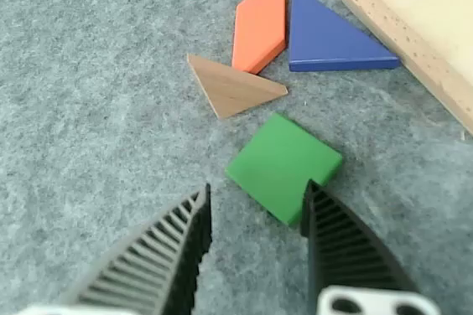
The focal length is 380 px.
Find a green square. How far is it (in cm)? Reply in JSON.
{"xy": [283, 167], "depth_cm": 13.7}
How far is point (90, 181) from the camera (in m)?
0.16
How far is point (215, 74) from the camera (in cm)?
15.3
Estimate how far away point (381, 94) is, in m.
0.15
